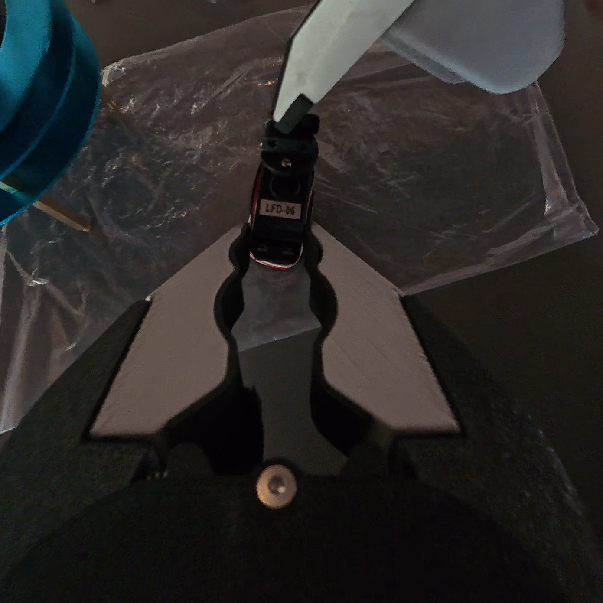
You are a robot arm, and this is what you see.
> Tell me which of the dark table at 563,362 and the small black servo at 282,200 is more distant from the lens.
dark table
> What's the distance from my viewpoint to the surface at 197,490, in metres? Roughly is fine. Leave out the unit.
0.05
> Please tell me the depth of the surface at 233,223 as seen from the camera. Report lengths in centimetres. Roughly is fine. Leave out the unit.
17
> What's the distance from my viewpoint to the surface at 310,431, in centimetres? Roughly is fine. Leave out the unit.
16
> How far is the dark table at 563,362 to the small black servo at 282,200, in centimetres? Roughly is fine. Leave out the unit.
14
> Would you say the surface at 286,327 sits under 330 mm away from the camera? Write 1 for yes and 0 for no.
1
